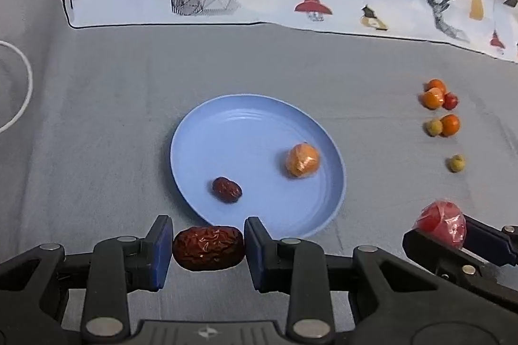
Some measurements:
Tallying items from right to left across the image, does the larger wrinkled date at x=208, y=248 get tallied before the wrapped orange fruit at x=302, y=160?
No.
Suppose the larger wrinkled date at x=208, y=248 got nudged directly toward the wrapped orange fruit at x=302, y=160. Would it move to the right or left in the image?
Right.
